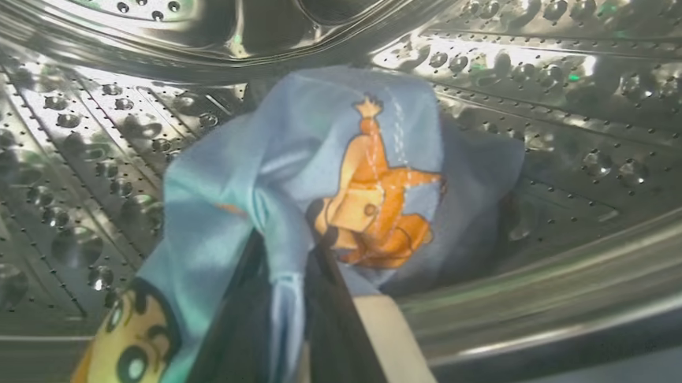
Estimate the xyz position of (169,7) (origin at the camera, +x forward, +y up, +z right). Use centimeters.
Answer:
(27.9, 14.5, -13.5)

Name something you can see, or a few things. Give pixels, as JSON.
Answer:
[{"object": "clothes", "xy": [306, 150]}]

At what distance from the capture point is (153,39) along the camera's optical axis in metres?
0.291

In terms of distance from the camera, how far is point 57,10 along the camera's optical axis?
0.821 ft

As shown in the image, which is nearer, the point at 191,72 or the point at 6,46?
the point at 6,46

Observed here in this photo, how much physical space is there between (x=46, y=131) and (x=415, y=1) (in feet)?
0.956

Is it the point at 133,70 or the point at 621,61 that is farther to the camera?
the point at 133,70

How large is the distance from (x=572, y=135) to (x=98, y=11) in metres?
0.336

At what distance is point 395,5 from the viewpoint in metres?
0.313

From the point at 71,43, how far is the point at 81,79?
0.110 feet

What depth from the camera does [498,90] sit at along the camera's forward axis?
268 millimetres

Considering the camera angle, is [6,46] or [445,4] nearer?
[6,46]

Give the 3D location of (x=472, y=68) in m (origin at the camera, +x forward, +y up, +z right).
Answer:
(0.281, 0.088, 0.094)

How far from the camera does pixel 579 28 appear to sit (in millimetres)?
236

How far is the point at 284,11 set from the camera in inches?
11.89

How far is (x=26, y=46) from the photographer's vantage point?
0.239m

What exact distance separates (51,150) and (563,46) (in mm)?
329

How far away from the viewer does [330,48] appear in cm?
33.1
